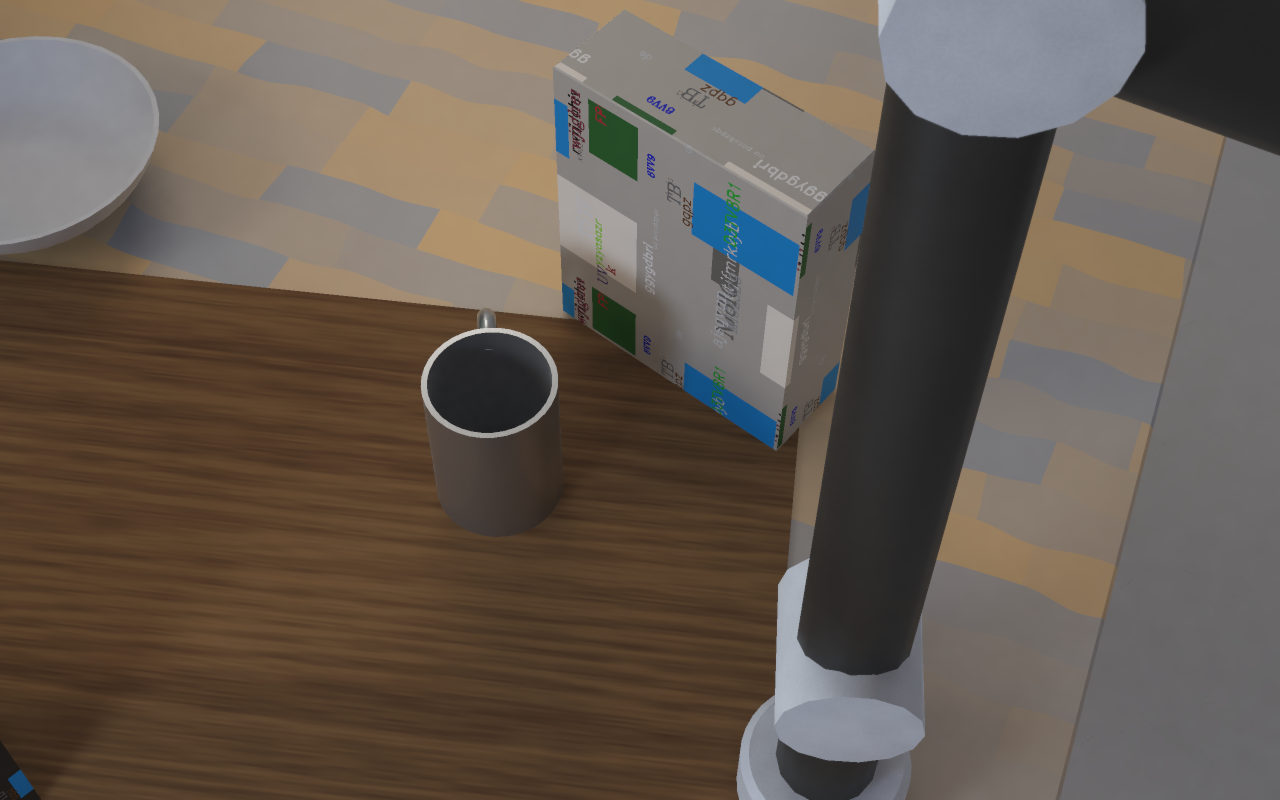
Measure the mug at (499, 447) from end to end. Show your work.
Real span ≈ 11.8 cm
Edge pixels: (478, 312), (513, 534)
Span in the image = sqrt((513 - 478)^2 + (534 - 312)^2) = 225 px
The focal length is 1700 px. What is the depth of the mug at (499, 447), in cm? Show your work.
Distance = focal length * real span / span in the image = 1700 * 11.8 / 225 = 89.2 cm
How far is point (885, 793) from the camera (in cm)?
78.5
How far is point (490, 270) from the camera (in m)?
1.014
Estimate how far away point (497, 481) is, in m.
0.861
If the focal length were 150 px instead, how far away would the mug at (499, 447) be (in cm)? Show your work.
Distance = focal length * real span / span in the image = 150 * 11.8 / 225 = 7.9 cm
